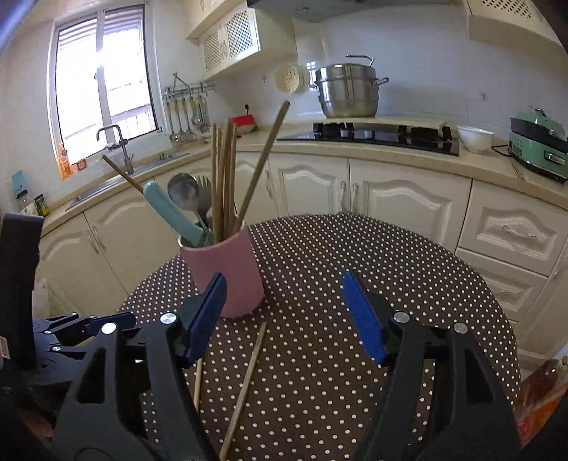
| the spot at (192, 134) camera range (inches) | 54 |
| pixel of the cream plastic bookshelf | not in view |
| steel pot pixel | (346, 90) |
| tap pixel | (127, 159) |
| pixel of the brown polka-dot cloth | (373, 277) |
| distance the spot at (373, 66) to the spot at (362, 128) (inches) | 17 |
